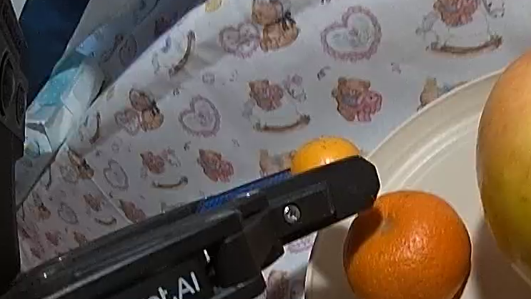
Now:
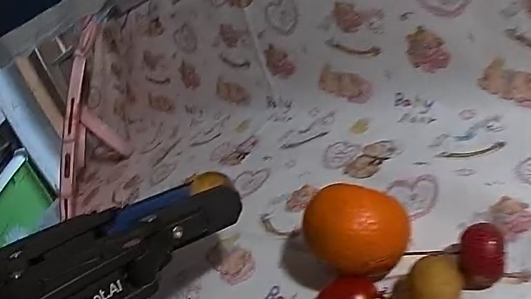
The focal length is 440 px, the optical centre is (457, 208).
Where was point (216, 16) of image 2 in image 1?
[78, 190]
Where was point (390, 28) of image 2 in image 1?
[183, 159]
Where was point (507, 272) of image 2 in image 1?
out of view
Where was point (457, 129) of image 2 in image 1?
hidden
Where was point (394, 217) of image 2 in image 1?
out of view
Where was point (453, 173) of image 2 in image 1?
hidden
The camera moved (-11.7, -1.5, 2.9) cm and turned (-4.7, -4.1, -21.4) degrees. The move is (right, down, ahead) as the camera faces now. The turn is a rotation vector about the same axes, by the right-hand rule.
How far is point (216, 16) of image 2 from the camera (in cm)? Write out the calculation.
Same point in image 1: (78, 190)
Lens distortion: too large to triangulate
Depth ≈ 30.7 cm
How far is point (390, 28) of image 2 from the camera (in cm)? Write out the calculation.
Same point in image 1: (183, 159)
Lens distortion: too large to triangulate
Depth ≈ 27.3 cm
